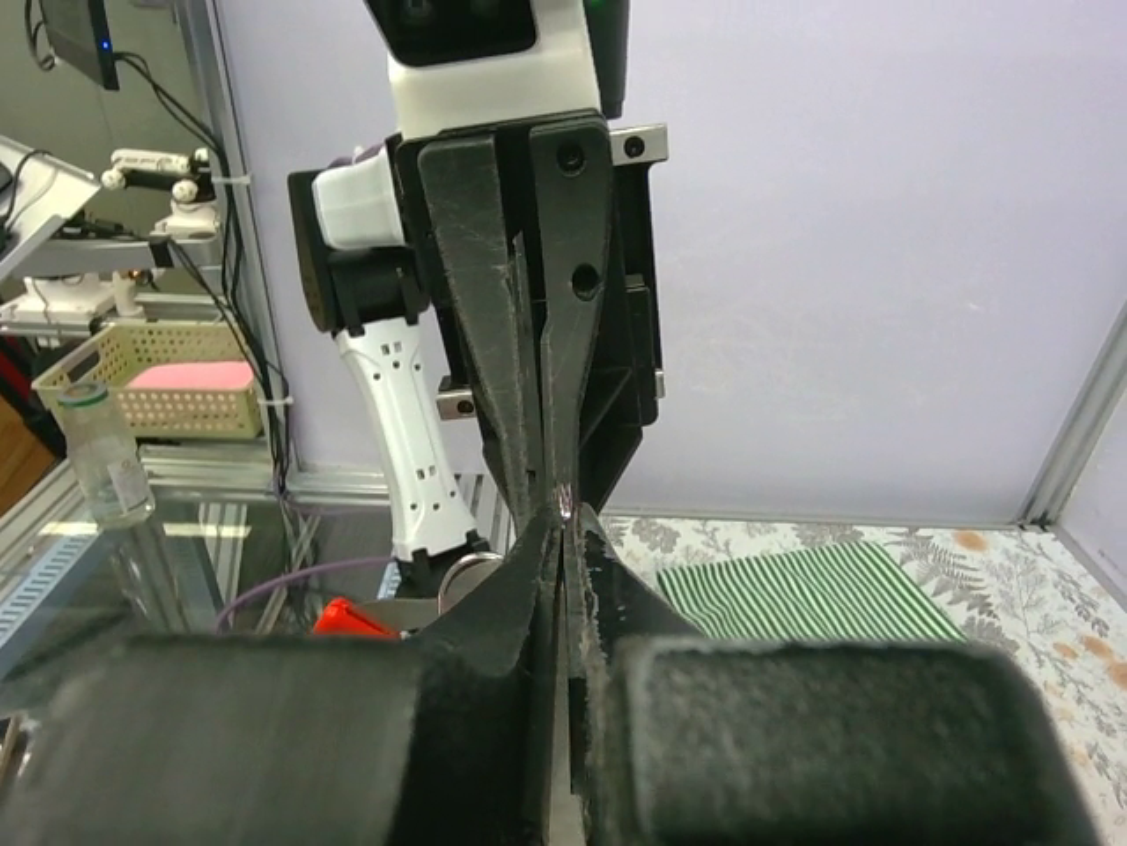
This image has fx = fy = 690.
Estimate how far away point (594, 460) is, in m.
0.215
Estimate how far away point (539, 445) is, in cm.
17.8
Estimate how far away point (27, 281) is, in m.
1.223
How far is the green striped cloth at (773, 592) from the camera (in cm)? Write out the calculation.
Real size ≈ 28.5 cm
Opposite edges: (664, 592), (921, 592)
Size in the image = 921 - 664 = 257 px
Distance from the camera = focal length · real size / size in the image = 690 · 28.5 / 257 = 76.5 cm
